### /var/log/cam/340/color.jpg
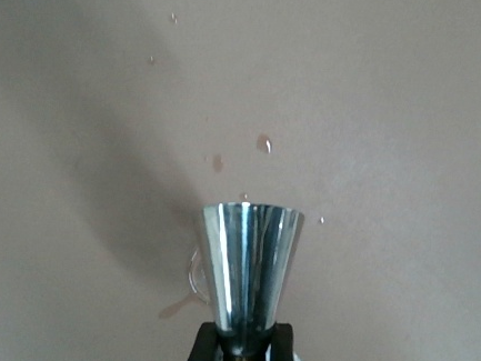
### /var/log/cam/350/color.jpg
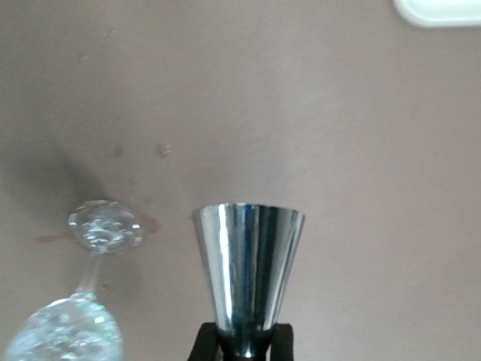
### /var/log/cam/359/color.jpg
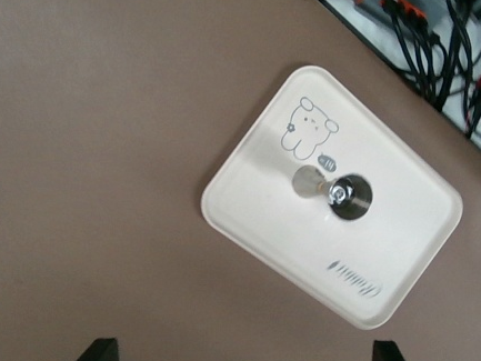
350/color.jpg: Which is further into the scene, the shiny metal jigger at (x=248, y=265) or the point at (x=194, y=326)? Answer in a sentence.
The point at (x=194, y=326) lies farther out.
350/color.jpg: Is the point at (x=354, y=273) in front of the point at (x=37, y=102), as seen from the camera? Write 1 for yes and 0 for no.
0
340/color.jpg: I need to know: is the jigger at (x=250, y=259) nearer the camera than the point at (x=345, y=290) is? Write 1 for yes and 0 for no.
1
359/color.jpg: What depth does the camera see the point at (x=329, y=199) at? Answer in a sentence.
It's about 16.3 inches away.
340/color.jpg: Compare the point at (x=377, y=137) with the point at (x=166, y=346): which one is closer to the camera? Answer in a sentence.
The point at (x=377, y=137) is nearer.
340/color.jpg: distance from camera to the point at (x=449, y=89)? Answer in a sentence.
That's 12.3 inches.
